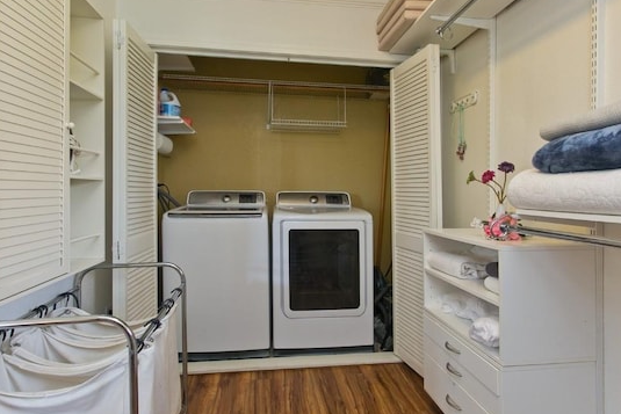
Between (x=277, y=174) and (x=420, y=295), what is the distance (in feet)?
5.25

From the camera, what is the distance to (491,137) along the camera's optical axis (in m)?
1.93

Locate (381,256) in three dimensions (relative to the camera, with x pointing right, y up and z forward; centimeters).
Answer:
(65, -47, 328)

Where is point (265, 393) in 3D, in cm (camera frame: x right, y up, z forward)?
(-26, -106, 200)

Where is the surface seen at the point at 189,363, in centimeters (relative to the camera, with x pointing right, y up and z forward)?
(-81, -105, 235)

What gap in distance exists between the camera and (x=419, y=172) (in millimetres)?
2148

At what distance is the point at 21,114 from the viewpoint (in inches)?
42.8

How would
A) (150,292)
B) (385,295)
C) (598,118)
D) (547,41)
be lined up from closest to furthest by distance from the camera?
1. (598,118)
2. (547,41)
3. (150,292)
4. (385,295)

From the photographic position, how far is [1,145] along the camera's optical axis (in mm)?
1002

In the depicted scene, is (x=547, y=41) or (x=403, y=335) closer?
(x=547, y=41)

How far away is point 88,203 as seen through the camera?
168 cm

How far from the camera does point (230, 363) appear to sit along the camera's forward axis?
91.5 inches

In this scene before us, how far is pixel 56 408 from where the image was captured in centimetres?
97

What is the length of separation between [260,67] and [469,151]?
74.5 inches

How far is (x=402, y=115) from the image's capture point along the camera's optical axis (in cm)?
234

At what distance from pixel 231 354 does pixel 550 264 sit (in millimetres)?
1991

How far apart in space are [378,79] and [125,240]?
7.98 ft

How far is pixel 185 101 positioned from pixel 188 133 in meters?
0.34

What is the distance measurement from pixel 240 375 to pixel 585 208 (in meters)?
2.03

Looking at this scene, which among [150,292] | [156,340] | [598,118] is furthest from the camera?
[150,292]

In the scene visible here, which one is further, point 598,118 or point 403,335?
point 403,335

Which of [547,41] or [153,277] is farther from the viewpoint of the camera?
[153,277]

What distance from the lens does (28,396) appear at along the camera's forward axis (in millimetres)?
941
